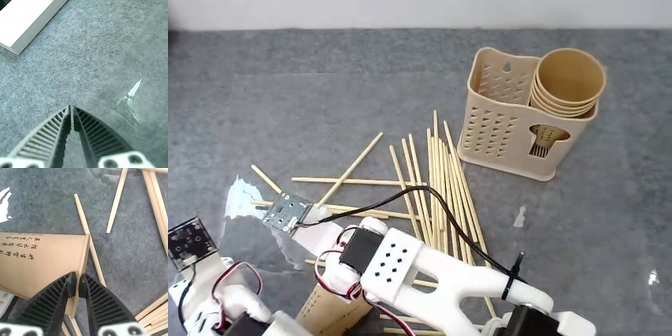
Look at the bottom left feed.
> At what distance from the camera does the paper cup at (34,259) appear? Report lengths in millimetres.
approx. 144 millimetres
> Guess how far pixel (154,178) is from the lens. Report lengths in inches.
approx. 6.2 inches
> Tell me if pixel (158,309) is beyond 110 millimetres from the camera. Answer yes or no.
yes
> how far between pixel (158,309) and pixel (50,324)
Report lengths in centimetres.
approx. 15.1 centimetres
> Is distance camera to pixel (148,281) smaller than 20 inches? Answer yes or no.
yes
